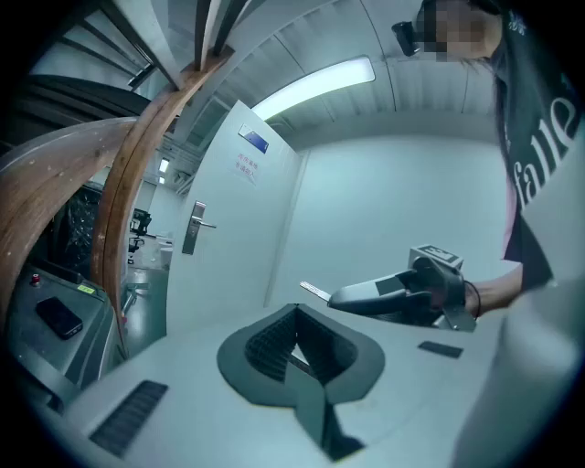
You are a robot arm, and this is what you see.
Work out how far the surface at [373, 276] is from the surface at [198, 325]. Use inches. The vector from the surface at [373, 276] to the surface at [198, 325] has a length of 54.1 in.
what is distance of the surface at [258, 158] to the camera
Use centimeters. Relative to the camera, the surface at [258, 158] sits at a depth of 106.6 cm.
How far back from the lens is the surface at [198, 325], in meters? The depth of the surface at [198, 325] is 0.829 m.
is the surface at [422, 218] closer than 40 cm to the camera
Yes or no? no
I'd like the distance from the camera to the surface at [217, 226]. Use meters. The z-distance from the camera to the surface at [217, 226] is 0.900 m.
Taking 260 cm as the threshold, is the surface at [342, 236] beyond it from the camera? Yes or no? no
